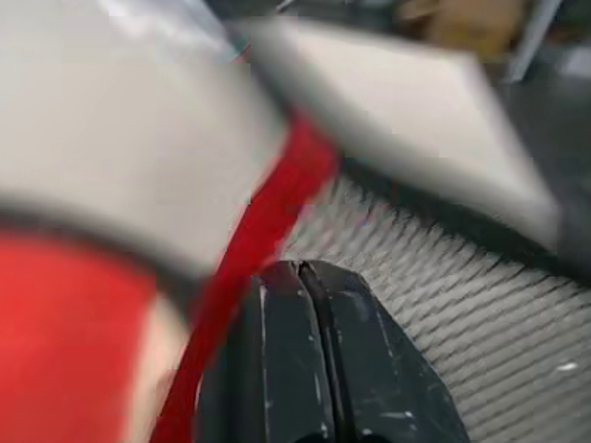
Query: how much behind the spot at pixel x=327, y=327 is the spot at pixel x=114, y=348
Tell me briefly.
Result: Just about 15.7 cm.
Query: Is distance camera to the spot at pixel x=249, y=236 smaller than 6 cm?
Result: No
Query: What is the distance between the camera and the spot at pixel x=258, y=239? Tell me briefly.
Result: 9.8 cm or so.
Query: What is the distance between the camera and the spot at pixel x=292, y=211? Tell me briefly.
Result: Close to 10.2 cm.
